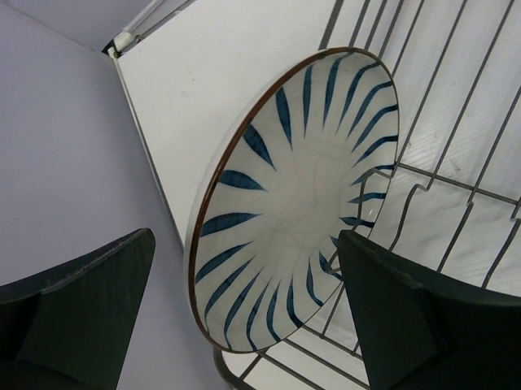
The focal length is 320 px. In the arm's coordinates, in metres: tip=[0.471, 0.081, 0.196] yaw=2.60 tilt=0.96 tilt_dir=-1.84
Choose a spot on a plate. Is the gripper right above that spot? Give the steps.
Plate: pixel (278, 198)
Going straight down, the gripper lands at: (276, 230)
Offset right in the picture ≈ 0.004 m
Offset up in the picture ≈ 0.019 m
Picture right, in the arm's axes = (cos(yaw), sin(yaw)) = (cos(2.60), sin(2.60)) = (-0.857, 0.516)
Picture up, in the arm's axes = (-sin(yaw), cos(yaw)) = (-0.516, -0.857)
Move = offset right × picture right + offset up × picture up = 0.004 × (-0.857, 0.516) + 0.019 × (-0.516, -0.857) = (-0.013, -0.014) m
New position = tip + move = (0.471, 0.081) + (-0.013, -0.014) = (0.458, 0.067) m
Distance to move = √((-0.013)² + (-0.014)²) = 0.019 m
Lined up (within 0.02 m)? 0.019 < 0.02, so yes
